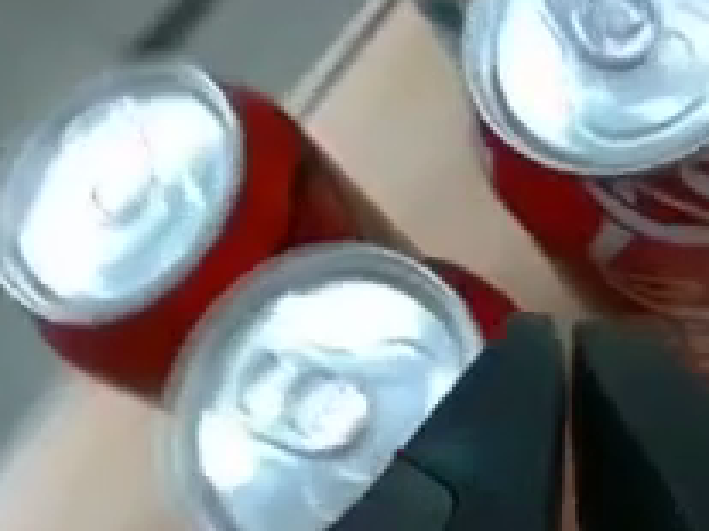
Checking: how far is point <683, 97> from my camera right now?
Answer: 0.167m
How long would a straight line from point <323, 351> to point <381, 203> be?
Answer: 0.163m
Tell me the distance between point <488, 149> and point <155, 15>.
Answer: 1.630m
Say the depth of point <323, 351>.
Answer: 0.177m
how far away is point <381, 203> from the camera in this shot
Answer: 0.336m
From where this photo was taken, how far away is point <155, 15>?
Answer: 1.737m
